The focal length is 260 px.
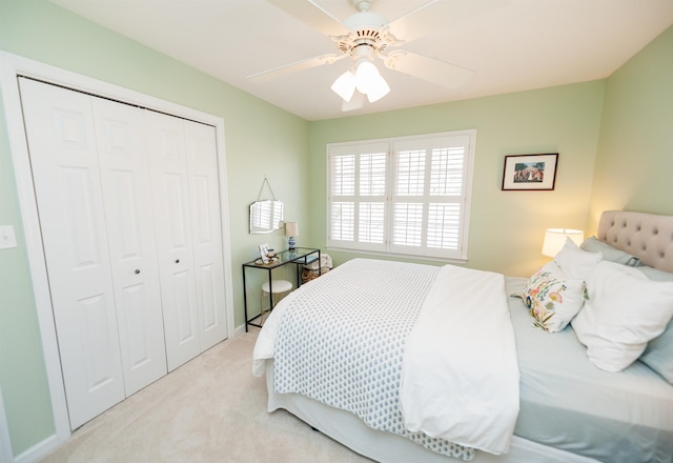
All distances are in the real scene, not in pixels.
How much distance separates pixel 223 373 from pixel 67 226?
1.50m

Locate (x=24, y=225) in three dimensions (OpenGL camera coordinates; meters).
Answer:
(-1.65, 0.03, -1.38)

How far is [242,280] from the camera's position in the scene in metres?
2.79

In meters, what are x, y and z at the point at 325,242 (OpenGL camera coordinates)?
(-0.16, -0.16, -3.88)

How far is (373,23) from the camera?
3.88ft

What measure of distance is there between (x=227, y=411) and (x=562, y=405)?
1879 millimetres

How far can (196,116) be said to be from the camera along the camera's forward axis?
2.20m

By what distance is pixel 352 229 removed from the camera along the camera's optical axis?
3.68 metres

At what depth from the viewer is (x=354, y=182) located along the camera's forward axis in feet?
11.7

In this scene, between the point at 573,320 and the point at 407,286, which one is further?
the point at 407,286

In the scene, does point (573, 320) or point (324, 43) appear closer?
point (573, 320)

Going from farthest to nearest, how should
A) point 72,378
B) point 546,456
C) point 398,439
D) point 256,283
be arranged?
point 256,283, point 72,378, point 398,439, point 546,456

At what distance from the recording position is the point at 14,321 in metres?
1.37

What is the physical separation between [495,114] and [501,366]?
2.67 m

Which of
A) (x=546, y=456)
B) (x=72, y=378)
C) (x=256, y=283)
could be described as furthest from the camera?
(x=256, y=283)

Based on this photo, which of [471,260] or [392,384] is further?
[471,260]

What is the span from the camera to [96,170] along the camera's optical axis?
5.38 feet

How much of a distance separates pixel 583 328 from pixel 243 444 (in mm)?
1951

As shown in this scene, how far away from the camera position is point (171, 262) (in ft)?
6.94

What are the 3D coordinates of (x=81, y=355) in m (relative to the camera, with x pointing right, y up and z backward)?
(-1.60, -0.78, -1.63)

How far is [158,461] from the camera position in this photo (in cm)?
144

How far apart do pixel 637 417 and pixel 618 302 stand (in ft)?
1.47

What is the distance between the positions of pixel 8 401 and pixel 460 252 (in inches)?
145
